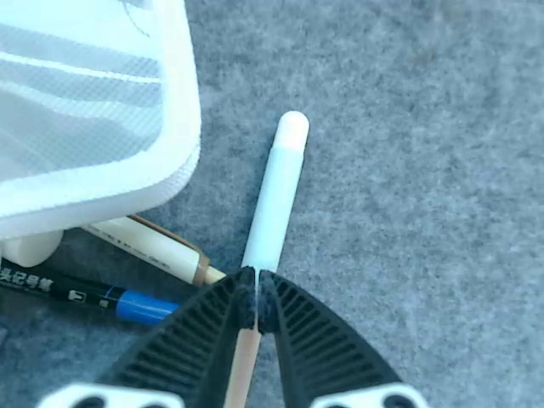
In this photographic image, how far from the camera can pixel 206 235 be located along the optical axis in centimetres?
14.0

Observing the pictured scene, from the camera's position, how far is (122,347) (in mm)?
135

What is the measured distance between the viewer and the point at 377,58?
14.7cm

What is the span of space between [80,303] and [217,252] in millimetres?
48

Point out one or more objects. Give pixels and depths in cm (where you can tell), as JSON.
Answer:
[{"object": "pale blue pen", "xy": [278, 194], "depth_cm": 13.2}, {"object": "cream pen", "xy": [146, 246], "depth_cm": 12.8}, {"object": "pouch", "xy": [94, 111]}]

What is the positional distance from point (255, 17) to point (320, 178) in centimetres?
7.0

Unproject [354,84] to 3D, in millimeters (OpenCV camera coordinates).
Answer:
(28, -46, 146)

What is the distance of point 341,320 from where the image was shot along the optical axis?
0.320ft

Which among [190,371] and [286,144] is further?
[286,144]

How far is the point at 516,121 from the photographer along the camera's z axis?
140 mm

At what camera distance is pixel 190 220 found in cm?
14.1

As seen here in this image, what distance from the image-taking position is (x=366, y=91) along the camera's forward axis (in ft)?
0.476

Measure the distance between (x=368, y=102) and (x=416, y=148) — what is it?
0.081 ft

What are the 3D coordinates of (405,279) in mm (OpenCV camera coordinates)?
(43, 26, 134)

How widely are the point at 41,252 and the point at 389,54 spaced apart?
145mm

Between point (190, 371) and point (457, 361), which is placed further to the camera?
point (457, 361)

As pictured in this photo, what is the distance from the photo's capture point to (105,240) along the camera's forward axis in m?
0.142
